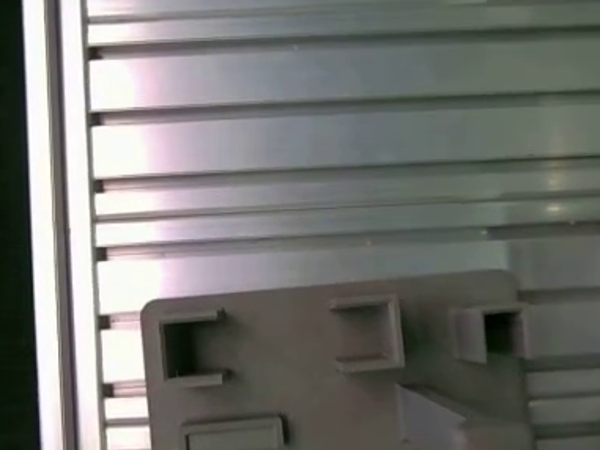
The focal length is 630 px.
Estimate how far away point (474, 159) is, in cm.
37.0
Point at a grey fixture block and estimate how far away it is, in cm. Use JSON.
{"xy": [244, 435], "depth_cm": 34.6}
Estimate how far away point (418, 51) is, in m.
0.371
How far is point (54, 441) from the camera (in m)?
0.359
